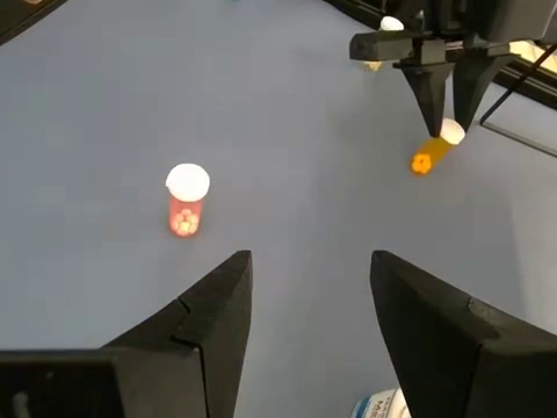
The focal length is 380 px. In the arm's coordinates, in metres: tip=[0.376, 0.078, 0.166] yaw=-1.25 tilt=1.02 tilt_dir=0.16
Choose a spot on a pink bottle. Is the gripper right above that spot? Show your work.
Pink bottle: at (186, 200)
Where the gripper would land: (234, 390)
Gap right in the image ≈ -0.048 m
Gap up in the image ≈ 0.100 m
Image right, in the arm's axes = (cos(yaw), sin(yaw)) = (cos(-1.25), sin(-1.25)) = (0.315, -0.949)
Image up, in the arm's axes = (-sin(yaw), cos(yaw)) = (0.949, 0.315)
Move = gap right × image right + gap up × image up = -0.048 × (0.315, -0.949) + 0.100 × (0.949, 0.315) = (0.080, 0.077) m
Target = tip + move = (0.376, 0.078) + (0.080, 0.077) = (0.456, 0.155) m
Length of the move = √(0.080² + 0.077²) = 0.111 m
Lined up (within 0.02 m)? 0.111 ≥ 0.02, so no
